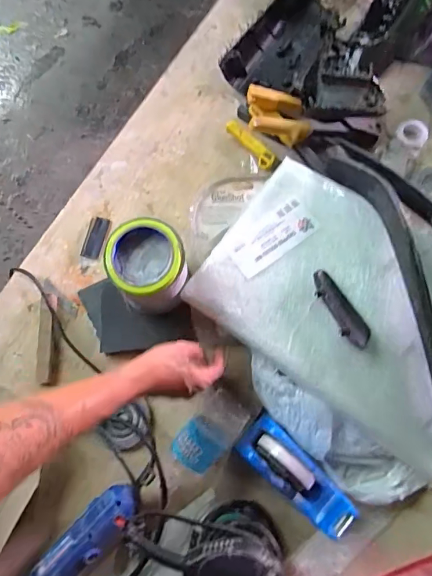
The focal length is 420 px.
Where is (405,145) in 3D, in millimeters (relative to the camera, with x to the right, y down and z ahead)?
(317, -239, 711)

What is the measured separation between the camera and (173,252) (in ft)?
1.733

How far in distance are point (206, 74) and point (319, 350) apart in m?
0.546

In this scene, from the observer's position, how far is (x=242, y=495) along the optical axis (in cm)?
59.0

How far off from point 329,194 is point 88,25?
3.475ft

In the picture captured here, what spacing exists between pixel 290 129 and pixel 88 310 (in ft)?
1.398

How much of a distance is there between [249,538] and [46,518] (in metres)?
0.314

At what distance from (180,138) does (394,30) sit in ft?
1.228

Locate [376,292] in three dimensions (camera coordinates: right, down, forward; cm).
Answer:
(22.2, 0.6, 58.5)

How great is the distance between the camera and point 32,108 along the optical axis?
3.937ft

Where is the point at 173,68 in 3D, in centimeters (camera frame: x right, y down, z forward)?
(-7.9, -40.5, 77.7)

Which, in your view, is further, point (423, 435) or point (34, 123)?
point (34, 123)

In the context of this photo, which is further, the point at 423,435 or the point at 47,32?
the point at 47,32

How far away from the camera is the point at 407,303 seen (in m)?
0.575

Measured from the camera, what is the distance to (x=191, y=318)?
2.124ft

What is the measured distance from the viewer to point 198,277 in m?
0.589

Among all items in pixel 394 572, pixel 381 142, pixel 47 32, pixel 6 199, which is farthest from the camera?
pixel 47 32

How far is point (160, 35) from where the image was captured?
49.51 inches

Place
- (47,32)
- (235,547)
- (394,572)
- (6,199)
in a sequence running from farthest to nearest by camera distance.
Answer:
(47,32) → (6,199) → (394,572) → (235,547)

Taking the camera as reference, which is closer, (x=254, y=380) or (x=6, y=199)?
(x=254, y=380)

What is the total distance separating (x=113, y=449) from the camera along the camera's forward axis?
22.63 inches

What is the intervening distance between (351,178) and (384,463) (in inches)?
16.38

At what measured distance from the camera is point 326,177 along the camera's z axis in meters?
0.646
